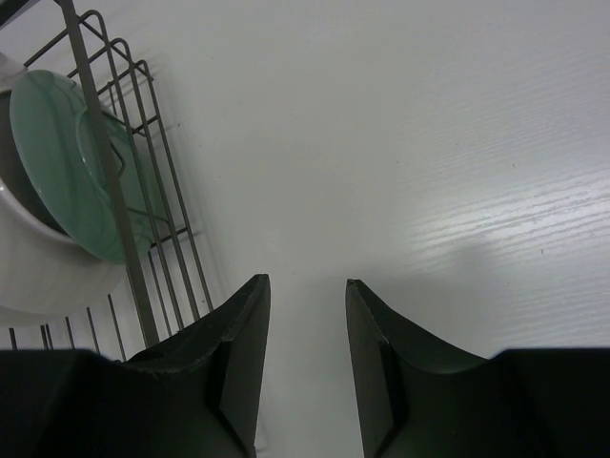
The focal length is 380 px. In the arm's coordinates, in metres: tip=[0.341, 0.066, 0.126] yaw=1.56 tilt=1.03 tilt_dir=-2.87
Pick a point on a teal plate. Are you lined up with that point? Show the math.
Teal plate: pixel (67, 162)
Spot straight below the gripper: (385, 281)
Offset right in the image ≈ -0.171 m
Offset up in the image ≈ 0.076 m
Image right, in the arm's axes = (cos(yaw), sin(yaw)) = (cos(1.56), sin(1.56)) = (0.011, 1.000)
Image up, in the arm's axes = (-sin(yaw), cos(yaw)) = (-1.000, 0.011)
Move = offset right × image right + offset up × image up = -0.171 × (0.011, 1.000) + 0.076 × (-1.000, 0.011) = (-0.078, -0.170) m
Goal = tip + move = (0.341, 0.066) + (-0.078, -0.170) = (0.263, -0.104) m
Length of the move = √((-0.078)² + (-0.170)²) = 0.187 m
Lined up (within 0.02 m)? 0.187 ≥ 0.02, so no
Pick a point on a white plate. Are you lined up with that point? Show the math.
White plate: pixel (29, 277)
Spot straight below the gripper: (385, 281)
Offset right in the image ≈ -0.191 m
Offset up in the image ≈ 0.004 m
Image right, in the arm's axes = (cos(yaw), sin(yaw)) = (cos(1.56), sin(1.56)) = (0.011, 1.000)
Image up, in the arm's axes = (-sin(yaw), cos(yaw)) = (-1.000, 0.011)
Move = offset right × image right + offset up × image up = -0.191 × (0.011, 1.000) + 0.004 × (-1.000, 0.011) = (-0.006, -0.191) m
Goal = tip + move = (0.341, 0.066) + (-0.006, -0.191) = (0.335, -0.125) m
Length of the move = √((-0.006)² + (-0.191)²) = 0.191 m
Lined up (within 0.02 m)? 0.191 ≥ 0.02, so no
